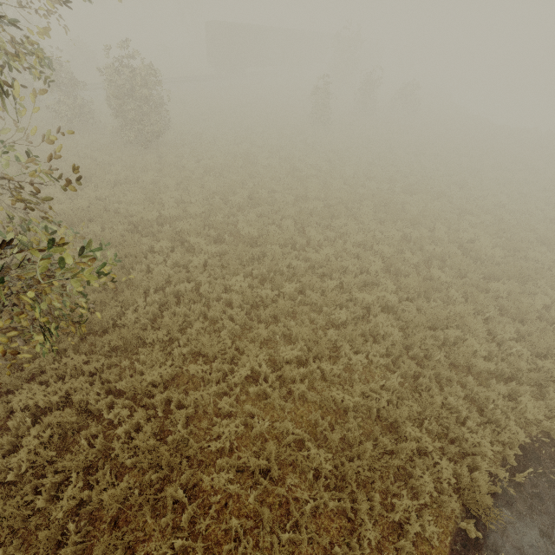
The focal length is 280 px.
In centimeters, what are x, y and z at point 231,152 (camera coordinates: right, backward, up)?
(-272, -1630, 736)

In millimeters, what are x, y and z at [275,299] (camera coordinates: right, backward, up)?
(-66, -8398, -669)

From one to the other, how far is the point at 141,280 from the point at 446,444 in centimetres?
851

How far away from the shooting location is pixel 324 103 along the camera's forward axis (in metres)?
20.2

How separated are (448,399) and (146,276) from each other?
828 cm

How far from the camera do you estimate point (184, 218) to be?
1079 cm

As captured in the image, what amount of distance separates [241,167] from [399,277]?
10442mm

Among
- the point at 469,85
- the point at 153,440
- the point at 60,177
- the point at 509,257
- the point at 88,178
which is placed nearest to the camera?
the point at 60,177

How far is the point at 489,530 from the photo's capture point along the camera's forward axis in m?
4.89

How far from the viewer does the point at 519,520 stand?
16.5ft

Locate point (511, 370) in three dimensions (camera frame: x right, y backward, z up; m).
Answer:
(5.96, -7.08, -2.38)

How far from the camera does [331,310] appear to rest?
309 inches

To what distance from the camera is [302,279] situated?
8414 millimetres

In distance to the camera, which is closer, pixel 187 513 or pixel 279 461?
pixel 187 513

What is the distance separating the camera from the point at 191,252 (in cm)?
962

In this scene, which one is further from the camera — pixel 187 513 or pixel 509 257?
pixel 509 257

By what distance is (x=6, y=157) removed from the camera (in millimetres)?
3332

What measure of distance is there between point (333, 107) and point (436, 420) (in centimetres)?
3004

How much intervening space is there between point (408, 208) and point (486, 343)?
24.1 feet

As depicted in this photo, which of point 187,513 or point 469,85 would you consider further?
point 469,85

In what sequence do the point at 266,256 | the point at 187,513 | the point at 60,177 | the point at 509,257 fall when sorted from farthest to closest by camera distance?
the point at 509,257, the point at 266,256, the point at 187,513, the point at 60,177
